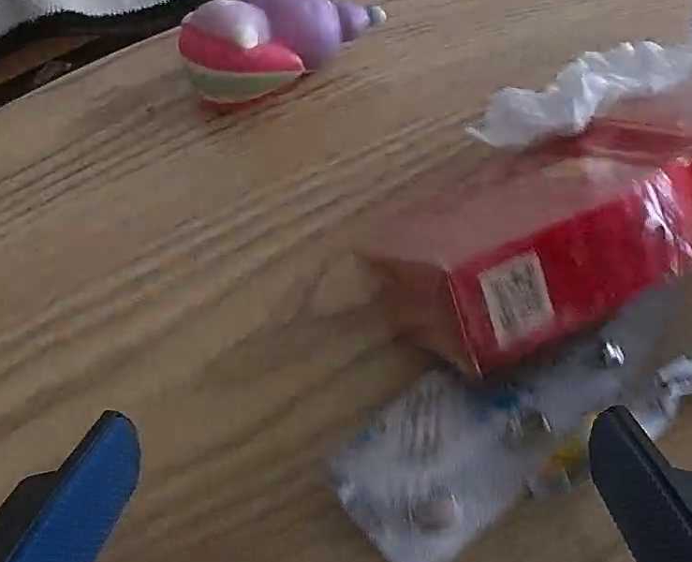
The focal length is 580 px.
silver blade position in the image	no silver blade visible
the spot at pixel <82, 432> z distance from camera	0.143 metres
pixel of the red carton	<552, 257>
